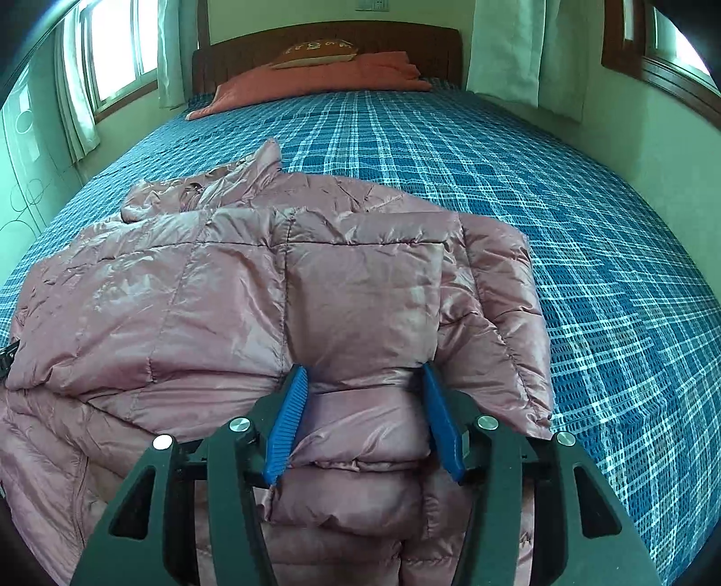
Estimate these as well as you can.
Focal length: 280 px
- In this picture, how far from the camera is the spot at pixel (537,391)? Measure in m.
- Depth: 0.09 m.
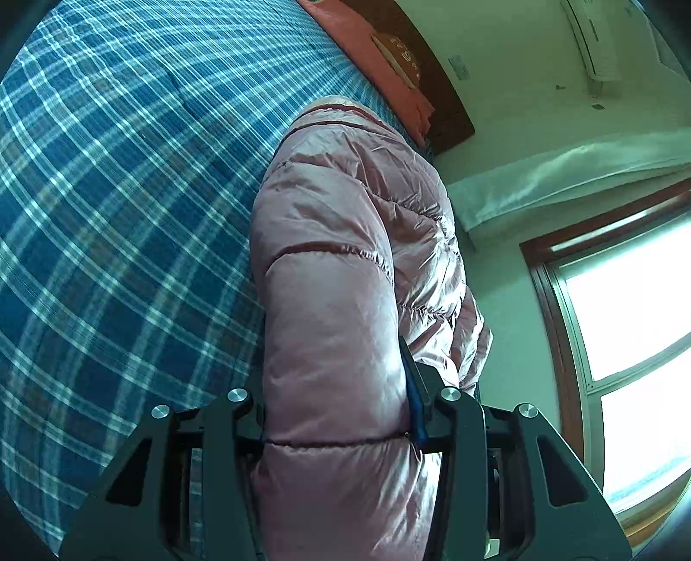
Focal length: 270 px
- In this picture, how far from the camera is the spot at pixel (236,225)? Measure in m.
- Depth: 0.19 m.
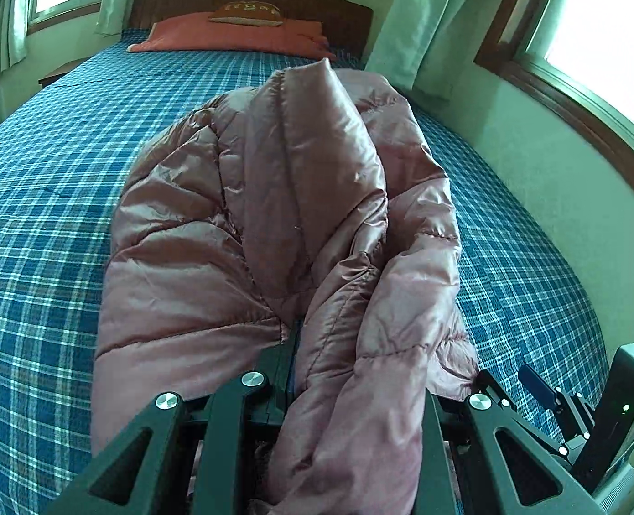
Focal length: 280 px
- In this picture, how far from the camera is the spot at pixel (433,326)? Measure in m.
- Depth: 0.07 m.
